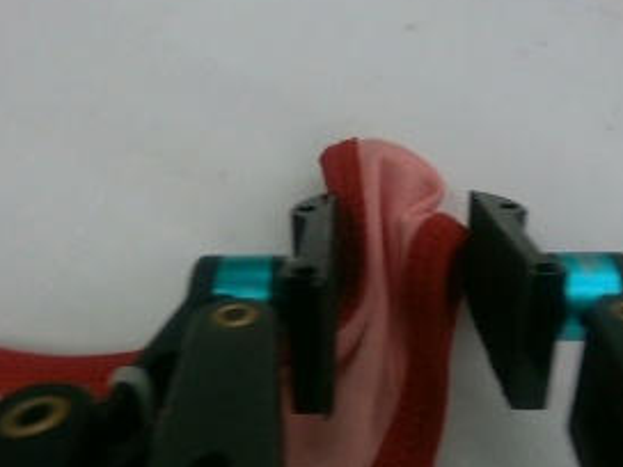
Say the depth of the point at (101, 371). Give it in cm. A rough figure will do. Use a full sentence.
The distance between the lens and the point at (101, 371) is 10 cm.
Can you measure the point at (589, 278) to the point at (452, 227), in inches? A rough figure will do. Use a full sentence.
The distance of the point at (589, 278) from the point at (452, 227) is about 1 in.
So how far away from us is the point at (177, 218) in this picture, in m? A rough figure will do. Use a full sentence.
From the viewpoint of this photo, the point at (177, 218) is 0.12 m away.
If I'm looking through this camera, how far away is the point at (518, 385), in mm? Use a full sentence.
Along the camera's viewing axis, the point at (518, 385) is 76 mm out.
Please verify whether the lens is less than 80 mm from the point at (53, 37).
no
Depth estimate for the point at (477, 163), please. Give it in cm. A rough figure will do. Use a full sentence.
The range from the camera to the point at (477, 163) is 12 cm.
